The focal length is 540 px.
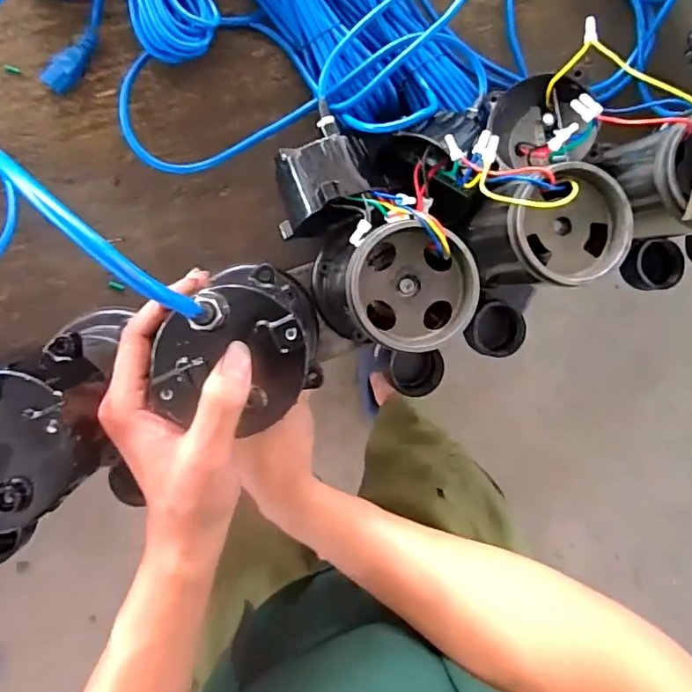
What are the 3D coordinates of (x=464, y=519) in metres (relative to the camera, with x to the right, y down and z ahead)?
(0.120, 0.163, 0.583)

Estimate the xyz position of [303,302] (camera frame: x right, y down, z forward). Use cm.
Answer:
(-3.9, -4.7, 51.2)

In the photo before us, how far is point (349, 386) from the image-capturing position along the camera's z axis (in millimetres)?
1269

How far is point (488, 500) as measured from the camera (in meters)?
0.636

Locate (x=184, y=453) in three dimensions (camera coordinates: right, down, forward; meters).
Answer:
(-0.084, 0.052, 0.301)

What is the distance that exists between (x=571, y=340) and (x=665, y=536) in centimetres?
61.6

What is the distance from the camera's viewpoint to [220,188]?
1.713ft

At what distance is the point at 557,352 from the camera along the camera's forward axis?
4.970ft

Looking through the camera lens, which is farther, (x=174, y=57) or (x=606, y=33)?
(x=606, y=33)

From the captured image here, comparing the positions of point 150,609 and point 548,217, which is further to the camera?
point 548,217

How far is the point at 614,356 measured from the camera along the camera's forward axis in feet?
4.947

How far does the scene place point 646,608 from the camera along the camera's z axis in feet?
5.338

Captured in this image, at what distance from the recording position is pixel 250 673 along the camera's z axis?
1.491 ft

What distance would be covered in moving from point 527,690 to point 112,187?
19.50 inches

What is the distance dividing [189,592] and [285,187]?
11.83 inches

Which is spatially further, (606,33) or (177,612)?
(606,33)

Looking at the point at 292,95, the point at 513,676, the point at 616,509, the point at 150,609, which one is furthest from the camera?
the point at 616,509

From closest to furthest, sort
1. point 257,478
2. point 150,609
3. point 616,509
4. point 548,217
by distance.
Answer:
point 150,609 < point 548,217 < point 257,478 < point 616,509

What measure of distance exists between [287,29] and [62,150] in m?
0.244

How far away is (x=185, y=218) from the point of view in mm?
522

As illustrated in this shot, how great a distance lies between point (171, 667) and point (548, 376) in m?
1.380

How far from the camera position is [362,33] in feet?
1.529

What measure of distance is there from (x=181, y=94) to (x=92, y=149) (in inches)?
4.02
